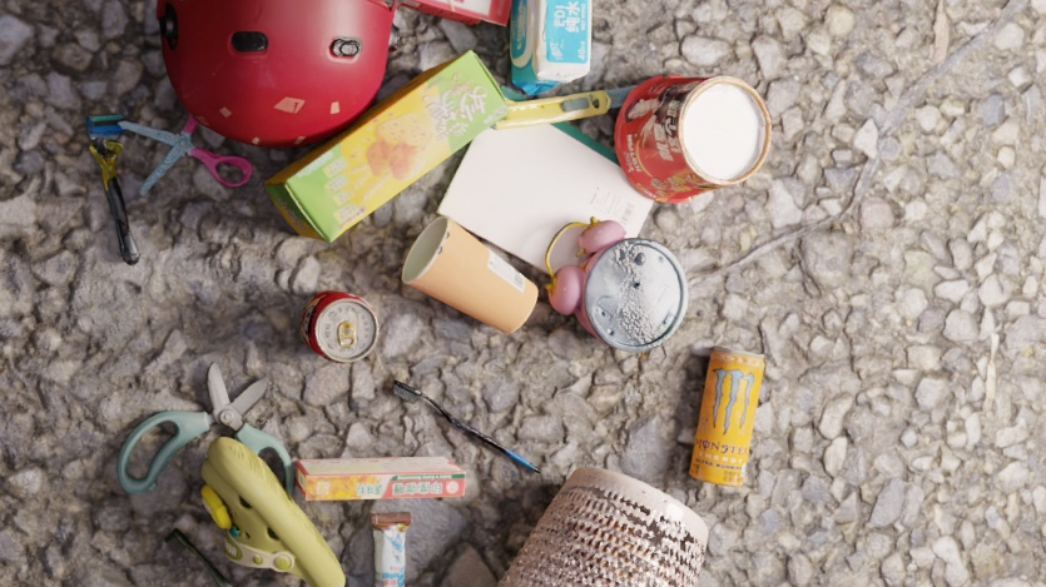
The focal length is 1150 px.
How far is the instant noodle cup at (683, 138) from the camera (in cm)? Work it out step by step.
Edges: (614, 138), (771, 138)
Physical span parallel to the image plane ≈ 16.1 cm
Apparent span = 771 - 614 = 157 px
Distance from the camera = focal length × physical span / apparent span = 1150 × 16.1 / 157 = 117.9 cm
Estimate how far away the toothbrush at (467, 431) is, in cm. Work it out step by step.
Edges: (391, 383), (540, 470)
Physical span parallel to the image plane ≈ 17.9 cm
Apparent span = √((540 - 391)² + (470 - 383)²) = 173 px
Distance from the camera = focal length × physical span / apparent span = 1150 × 17.9 / 173 = 119.0 cm
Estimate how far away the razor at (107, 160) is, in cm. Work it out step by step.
Edges: (107, 115), (125, 263)
Physical span parallel to the image plane ≈ 13.9 cm
Apparent span = √((125 - 107)² + (263 - 115)²) = 149 px
Distance from the camera = focal length × physical span / apparent span = 1150 × 13.9 / 149 = 107.3 cm
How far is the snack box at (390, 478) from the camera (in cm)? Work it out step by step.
Edges: (295, 480), (465, 476)
Physical span parallel to the image plane ≈ 16.7 cm
Apparent span = √((465 - 295)² + (480 - 476)²) = 170 px
Distance from the camera = focal length × physical span / apparent span = 1150 × 16.7 / 170 = 113.0 cm
